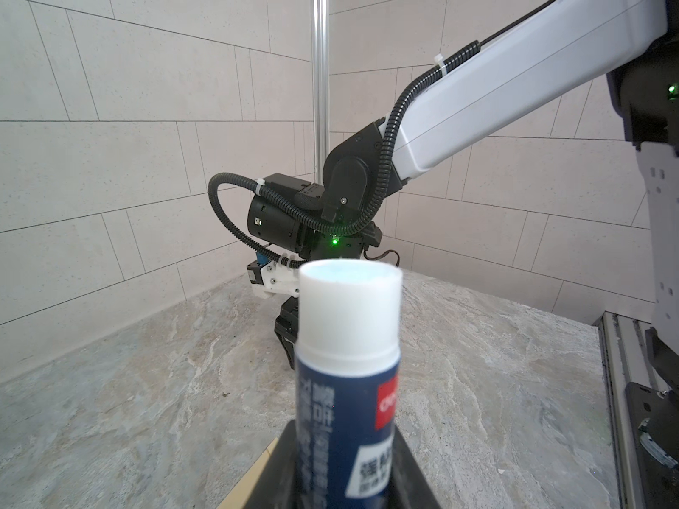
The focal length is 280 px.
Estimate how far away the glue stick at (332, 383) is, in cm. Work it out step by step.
Real span ≈ 2.1 cm
Edges: (297, 383), (397, 385)
Span in the image = sqrt((397 - 297)^2 + (385 - 383)^2) = 100 px
Distance = focal length * real span / span in the image = 280 * 2.1 / 100 = 5.9 cm
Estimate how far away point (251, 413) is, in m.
0.38
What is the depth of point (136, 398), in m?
0.40
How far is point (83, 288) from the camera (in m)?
0.50
